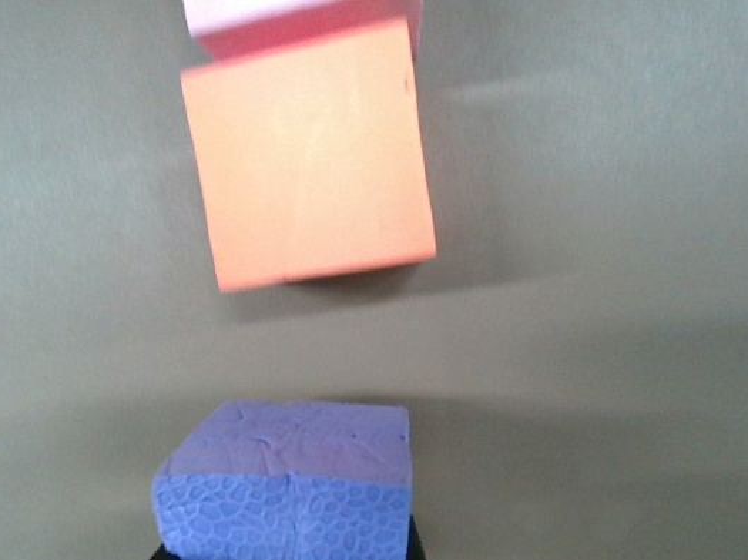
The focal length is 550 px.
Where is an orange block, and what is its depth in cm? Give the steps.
Position in the image: (307, 128)
Endpoints: (293, 47), (332, 274)
Size in pixels = sqrt((332 - 293)^2 + (274 - 47)^2) = 230 px
Actual size: about 5.9 cm
Depth = focal length * actual size / size in pixels = 550 * 5.9 / 230 = 14.1 cm
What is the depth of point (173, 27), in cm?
19.9
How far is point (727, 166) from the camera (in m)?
0.185
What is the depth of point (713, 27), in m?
0.178
